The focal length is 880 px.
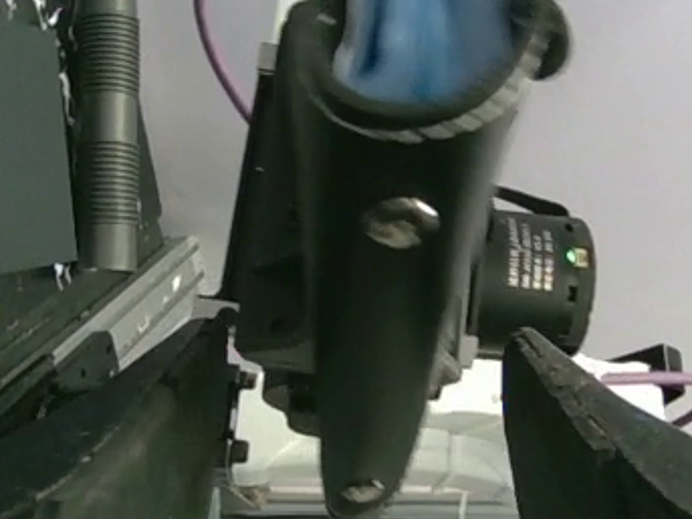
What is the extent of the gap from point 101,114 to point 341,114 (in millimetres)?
607

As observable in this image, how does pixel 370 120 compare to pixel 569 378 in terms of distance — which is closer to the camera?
pixel 370 120

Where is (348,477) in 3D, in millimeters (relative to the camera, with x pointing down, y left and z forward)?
(36, 0, 147)

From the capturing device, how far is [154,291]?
77.8 cm

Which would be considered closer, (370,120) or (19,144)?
(370,120)

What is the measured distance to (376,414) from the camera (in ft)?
0.415

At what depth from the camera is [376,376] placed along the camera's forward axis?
117 millimetres

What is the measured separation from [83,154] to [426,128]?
1.986 feet

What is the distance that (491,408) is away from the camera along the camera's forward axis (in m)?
0.421

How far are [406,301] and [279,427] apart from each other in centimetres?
45.4

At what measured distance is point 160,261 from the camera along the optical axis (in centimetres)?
79.5

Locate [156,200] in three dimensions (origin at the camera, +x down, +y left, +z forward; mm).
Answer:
(-54, 174, 810)

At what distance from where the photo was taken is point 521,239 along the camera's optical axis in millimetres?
321

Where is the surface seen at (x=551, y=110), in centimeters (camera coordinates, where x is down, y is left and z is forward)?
(-12.5, -17.3, 72.5)

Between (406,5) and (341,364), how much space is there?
5.0cm

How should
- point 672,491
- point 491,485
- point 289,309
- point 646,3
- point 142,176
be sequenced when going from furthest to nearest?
point 142,176
point 646,3
point 491,485
point 289,309
point 672,491

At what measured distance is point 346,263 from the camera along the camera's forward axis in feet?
0.320

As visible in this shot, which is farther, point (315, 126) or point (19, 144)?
point (19, 144)

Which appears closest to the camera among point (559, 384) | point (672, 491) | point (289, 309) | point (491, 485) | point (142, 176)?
point (672, 491)

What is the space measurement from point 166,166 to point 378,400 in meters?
0.731

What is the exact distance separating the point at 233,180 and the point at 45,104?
0.828 ft

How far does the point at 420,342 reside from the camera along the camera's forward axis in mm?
111

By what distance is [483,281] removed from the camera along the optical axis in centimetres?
31.3
